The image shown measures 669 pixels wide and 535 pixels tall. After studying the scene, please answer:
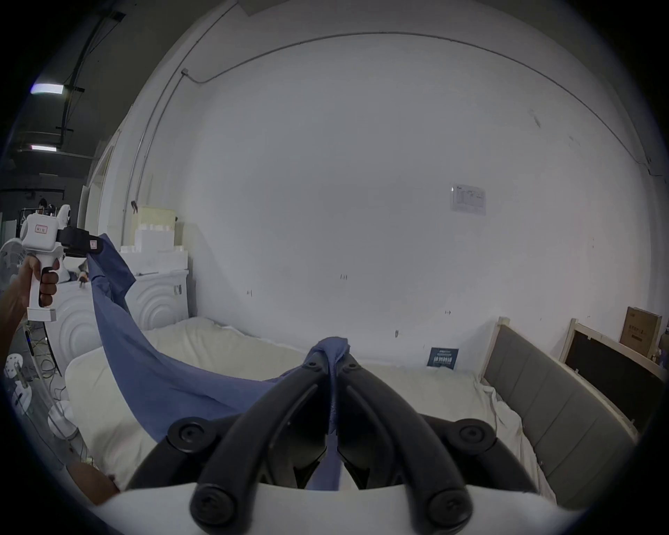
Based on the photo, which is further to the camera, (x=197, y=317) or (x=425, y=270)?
(x=197, y=317)

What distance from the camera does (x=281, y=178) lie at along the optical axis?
3.798ft

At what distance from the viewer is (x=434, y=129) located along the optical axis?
899mm

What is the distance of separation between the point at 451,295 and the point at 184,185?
2.328 meters

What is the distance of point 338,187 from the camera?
3.510ft

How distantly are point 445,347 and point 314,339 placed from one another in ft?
2.564

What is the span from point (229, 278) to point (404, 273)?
3.819 ft

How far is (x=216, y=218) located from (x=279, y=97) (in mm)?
1075

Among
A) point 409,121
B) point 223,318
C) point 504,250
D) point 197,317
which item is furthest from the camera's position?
point 223,318

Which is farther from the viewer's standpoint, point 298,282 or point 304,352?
point 298,282

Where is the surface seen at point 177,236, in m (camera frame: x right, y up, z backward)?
(-1.488, 0.297, -1.471)

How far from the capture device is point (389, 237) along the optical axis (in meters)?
1.019

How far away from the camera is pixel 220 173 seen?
4.250ft

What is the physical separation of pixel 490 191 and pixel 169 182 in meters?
2.796

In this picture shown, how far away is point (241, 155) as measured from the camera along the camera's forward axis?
48.53 inches

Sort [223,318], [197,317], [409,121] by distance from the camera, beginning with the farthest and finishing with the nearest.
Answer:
[223,318], [197,317], [409,121]

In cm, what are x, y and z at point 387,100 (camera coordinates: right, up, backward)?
(34.0, 108.3, -94.8)

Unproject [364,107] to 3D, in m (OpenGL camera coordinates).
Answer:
(0.192, 1.025, -0.990)

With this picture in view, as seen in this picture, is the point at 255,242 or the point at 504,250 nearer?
the point at 504,250

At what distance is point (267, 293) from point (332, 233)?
1.867ft

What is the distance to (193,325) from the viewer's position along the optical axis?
1.069m

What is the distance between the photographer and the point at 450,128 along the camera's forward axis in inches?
34.31

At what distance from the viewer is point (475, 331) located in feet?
3.006
